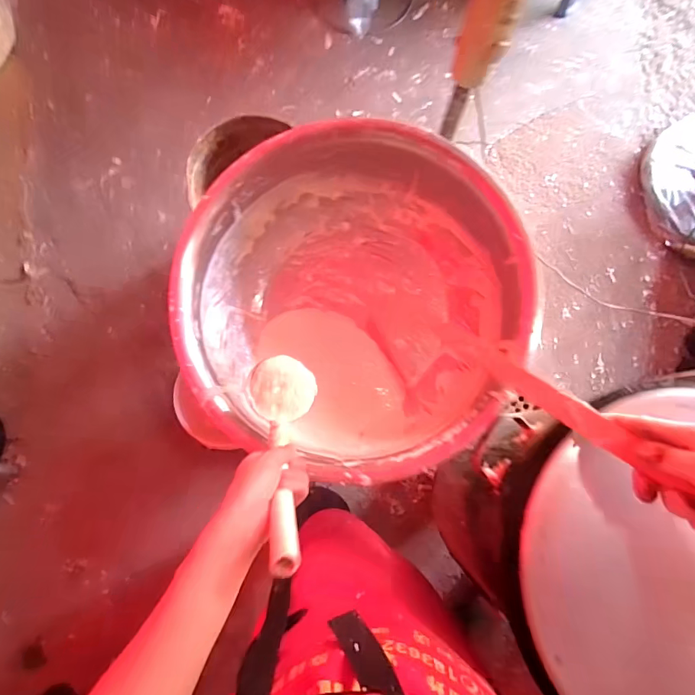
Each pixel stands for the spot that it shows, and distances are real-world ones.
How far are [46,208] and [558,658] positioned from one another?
1.707 metres

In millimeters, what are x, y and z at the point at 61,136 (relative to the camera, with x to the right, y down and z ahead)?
(-966, -711, 1420)

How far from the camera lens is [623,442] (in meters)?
0.402

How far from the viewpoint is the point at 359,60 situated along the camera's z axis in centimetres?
150.0

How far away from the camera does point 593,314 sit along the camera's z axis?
132.7 centimetres

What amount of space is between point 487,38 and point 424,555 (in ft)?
3.766

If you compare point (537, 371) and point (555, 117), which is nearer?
point (537, 371)

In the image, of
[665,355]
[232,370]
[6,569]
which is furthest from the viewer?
[665,355]

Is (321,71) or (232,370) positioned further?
(321,71)

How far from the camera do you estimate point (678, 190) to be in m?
1.355

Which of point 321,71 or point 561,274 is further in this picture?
point 321,71

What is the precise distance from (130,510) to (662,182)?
195.0 centimetres

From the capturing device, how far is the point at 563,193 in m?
1.415

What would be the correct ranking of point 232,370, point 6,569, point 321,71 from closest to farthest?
point 232,370 < point 6,569 < point 321,71

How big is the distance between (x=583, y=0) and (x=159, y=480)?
7.314 feet

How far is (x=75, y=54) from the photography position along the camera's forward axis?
147.8cm

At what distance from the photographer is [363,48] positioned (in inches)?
58.87

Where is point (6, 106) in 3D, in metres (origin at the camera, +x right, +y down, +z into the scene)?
(-1.142, -0.808, 1.409)

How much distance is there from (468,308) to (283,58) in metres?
1.316

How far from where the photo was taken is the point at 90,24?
1.515 m

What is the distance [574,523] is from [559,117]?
151.1 cm

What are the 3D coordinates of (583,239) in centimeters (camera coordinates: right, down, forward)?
(77.3, -35.6, 138.2)

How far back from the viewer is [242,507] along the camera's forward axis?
0.364 meters
